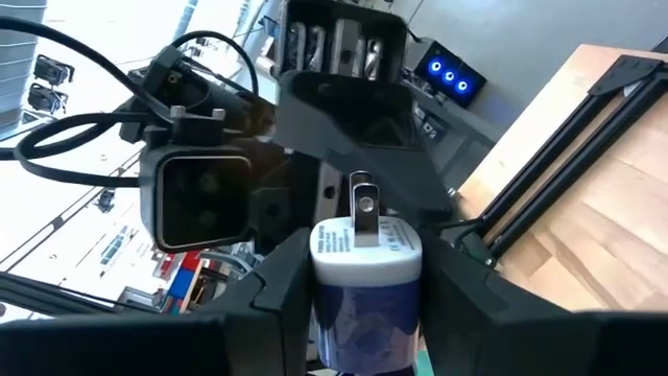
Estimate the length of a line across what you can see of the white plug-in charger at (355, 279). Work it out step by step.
Actual span ≈ 2.5 cm
Endpoints: (316, 279), (419, 279)
Span in pixels = 419 - 316 = 103 px
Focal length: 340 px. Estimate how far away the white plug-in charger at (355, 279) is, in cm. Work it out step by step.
Depth = focal length * actual span / span in pixels = 340 * 2.5 / 103 = 8.3 cm
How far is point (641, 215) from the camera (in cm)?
38.0
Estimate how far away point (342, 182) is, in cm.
16.0
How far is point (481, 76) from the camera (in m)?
2.308
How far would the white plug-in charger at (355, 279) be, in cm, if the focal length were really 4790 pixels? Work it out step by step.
Depth = focal length * actual span / span in pixels = 4790 * 2.5 / 103 = 116.3 cm
